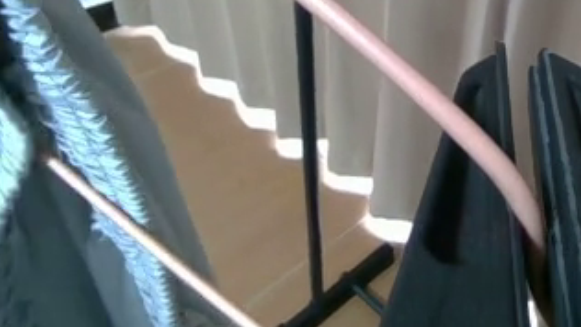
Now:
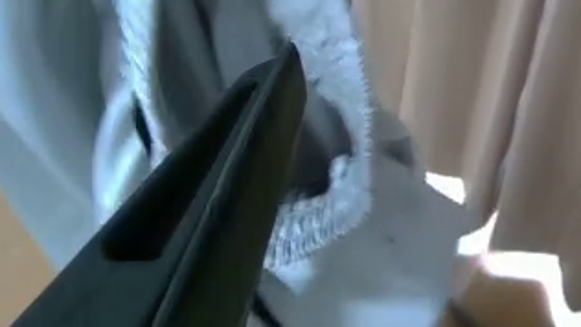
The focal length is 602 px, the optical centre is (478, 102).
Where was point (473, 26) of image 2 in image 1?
[437, 72]
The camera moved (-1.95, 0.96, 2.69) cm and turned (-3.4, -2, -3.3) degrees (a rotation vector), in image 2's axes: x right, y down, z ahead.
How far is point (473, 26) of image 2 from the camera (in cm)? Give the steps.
Match in image 1: (437, 72)
Lens distortion: small
Without the rotation = (437, 72) rotated by (3.4, 2, 3.3) degrees = (461, 34)
Disparity in x = 461 - 473 = -12 px
Pixels from centre = 461 - 478 = -17 px
Depth = (focal length · move right - pixels from centre · move ahead) / disparity = (602 · (-1.95) - (-17) · 2.69) / (-12) = (-1173.9 - (-45.73)) / (-12) = -1128.17 / (-12) = 94.0 cm
